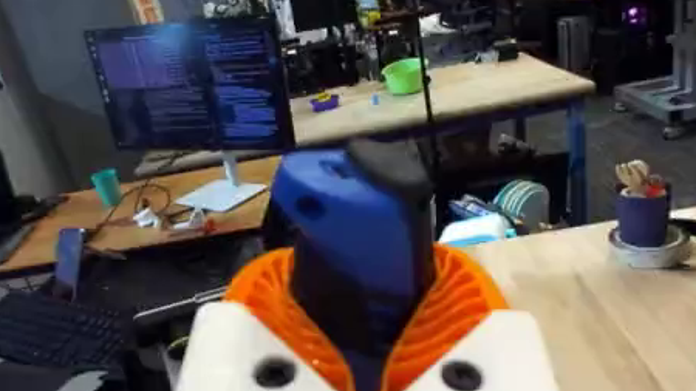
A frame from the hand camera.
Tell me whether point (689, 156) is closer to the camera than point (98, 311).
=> nope
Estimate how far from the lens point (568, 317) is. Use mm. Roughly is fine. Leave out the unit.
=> 704
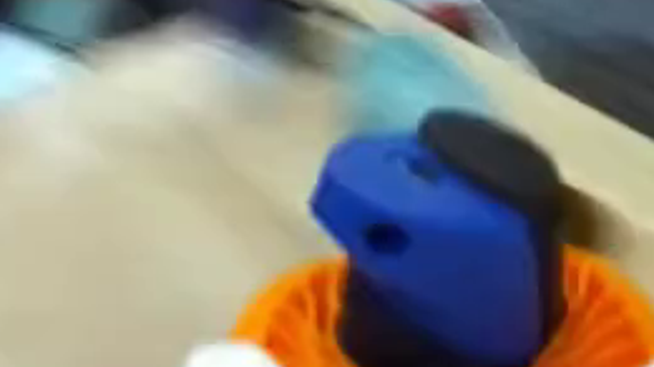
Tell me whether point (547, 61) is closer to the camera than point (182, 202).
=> nope
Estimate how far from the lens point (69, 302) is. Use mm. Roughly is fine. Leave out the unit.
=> 643
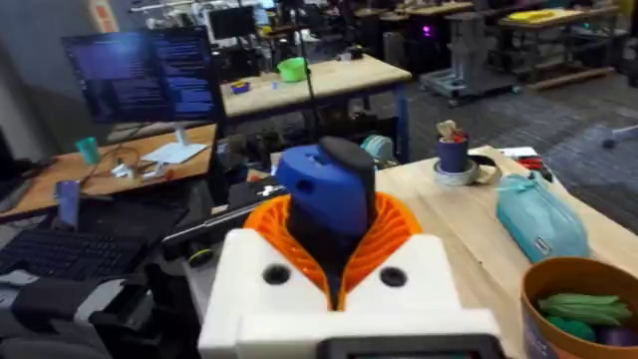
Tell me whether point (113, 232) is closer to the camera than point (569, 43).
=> yep
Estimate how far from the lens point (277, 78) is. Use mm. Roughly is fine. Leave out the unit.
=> 2668
